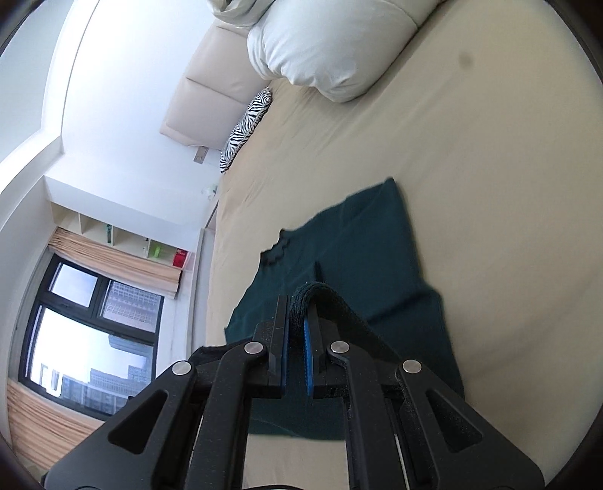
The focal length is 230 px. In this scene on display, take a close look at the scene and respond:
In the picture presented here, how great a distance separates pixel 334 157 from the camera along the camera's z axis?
0.433 meters

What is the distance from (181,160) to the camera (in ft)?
5.987

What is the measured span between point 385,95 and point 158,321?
9.224 feet

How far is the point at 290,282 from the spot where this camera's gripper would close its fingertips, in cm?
29.7

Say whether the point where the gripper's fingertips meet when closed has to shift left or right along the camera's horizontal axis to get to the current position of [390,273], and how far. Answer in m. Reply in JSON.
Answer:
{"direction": "right", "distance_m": 0.108}

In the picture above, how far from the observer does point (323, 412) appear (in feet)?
0.819

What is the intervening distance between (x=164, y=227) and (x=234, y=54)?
1632 mm

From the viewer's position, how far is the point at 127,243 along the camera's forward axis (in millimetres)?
2155

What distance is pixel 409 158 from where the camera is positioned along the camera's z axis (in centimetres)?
28.1

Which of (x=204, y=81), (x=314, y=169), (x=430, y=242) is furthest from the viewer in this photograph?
(x=204, y=81)

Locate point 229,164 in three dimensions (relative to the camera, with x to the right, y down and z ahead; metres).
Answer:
(-0.437, -0.516, 1.416)

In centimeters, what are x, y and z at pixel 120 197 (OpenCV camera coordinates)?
(-164.8, -43.2, 170.0)

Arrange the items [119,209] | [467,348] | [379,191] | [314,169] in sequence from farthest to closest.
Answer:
[119,209], [314,169], [379,191], [467,348]

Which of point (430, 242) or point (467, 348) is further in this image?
point (430, 242)

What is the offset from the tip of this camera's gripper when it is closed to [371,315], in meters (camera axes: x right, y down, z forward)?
(0.089, 0.050, 0.133)

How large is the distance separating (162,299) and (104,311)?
0.757 metres

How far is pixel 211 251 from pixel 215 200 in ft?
1.469

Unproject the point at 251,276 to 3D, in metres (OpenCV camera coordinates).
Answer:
(-0.114, 0.082, 0.586)

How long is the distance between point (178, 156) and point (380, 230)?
2047mm

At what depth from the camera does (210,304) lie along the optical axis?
0.829 meters

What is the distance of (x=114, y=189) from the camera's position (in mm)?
1677

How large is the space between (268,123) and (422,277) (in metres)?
0.986

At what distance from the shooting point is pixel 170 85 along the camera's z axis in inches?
50.65

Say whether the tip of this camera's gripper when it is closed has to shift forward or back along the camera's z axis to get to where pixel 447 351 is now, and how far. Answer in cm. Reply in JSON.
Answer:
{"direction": "forward", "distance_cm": 4.4}

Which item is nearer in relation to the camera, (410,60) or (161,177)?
(410,60)

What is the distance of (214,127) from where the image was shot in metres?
1.509
